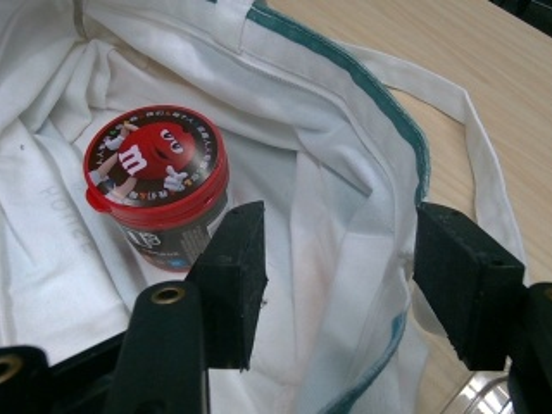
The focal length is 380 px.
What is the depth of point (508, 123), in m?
0.311
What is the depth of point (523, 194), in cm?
27.5
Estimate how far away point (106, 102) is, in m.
0.278
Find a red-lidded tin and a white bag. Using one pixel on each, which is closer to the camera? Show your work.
Red-lidded tin: pixel (154, 164), depth ≈ 17.1 cm
White bag: pixel (56, 64), depth ≈ 25.3 cm
Comparison: 17.1 < 25.3
Answer: red-lidded tin
